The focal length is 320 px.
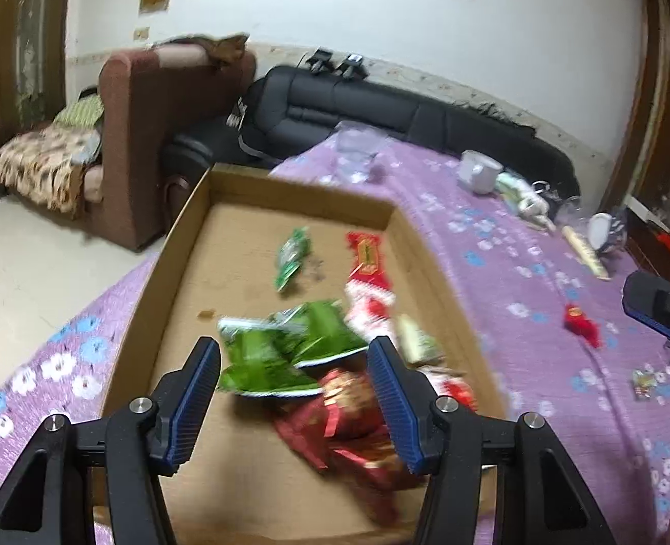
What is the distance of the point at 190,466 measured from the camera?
118mm

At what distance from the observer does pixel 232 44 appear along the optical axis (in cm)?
117.1

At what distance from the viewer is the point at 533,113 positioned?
138.2 cm

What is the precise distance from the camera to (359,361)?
6.46 inches

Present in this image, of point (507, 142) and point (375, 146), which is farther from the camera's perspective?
point (507, 142)

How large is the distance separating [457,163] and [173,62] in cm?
110.7

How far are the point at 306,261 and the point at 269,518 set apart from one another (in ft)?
0.638

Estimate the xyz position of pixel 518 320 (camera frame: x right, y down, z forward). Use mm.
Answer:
(189, 49, 282)

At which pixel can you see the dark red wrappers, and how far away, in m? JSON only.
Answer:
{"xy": [350, 417], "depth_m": 0.134}

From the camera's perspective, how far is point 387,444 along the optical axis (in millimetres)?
131

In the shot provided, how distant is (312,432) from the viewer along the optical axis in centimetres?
13.2

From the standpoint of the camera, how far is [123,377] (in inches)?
4.59

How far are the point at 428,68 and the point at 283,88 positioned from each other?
0.806 metres

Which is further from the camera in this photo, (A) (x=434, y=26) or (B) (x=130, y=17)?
(B) (x=130, y=17)

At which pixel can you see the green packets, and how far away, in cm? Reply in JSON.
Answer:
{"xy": [279, 360], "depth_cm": 14.7}

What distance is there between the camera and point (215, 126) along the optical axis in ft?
4.153

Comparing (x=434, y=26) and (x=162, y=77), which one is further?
(x=434, y=26)

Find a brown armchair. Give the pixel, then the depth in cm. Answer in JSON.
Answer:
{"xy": [160, 129], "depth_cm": 105.0}

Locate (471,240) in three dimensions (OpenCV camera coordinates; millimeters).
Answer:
(180, -40, 386)

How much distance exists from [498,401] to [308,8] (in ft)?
6.440

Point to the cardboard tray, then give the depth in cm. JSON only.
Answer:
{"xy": [140, 313], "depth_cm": 14.0}
